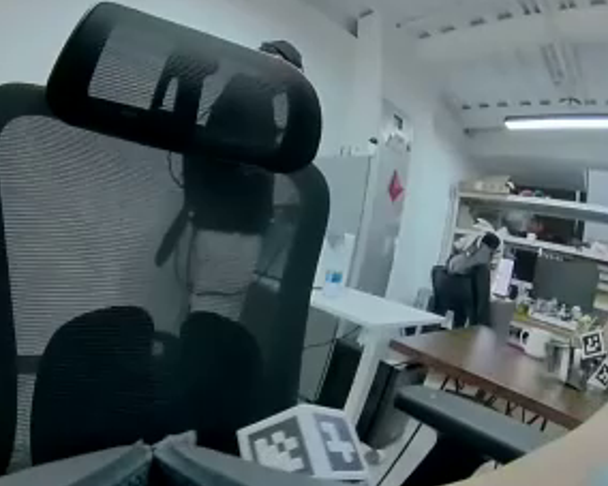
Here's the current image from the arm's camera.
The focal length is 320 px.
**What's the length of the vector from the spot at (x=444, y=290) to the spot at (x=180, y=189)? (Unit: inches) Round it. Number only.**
134

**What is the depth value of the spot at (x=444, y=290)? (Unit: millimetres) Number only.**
3481

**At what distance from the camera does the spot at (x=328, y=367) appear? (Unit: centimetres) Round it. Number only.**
241

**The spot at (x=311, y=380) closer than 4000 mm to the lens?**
yes

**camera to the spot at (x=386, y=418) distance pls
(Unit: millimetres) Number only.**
2068

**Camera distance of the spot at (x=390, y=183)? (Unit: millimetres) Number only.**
3316

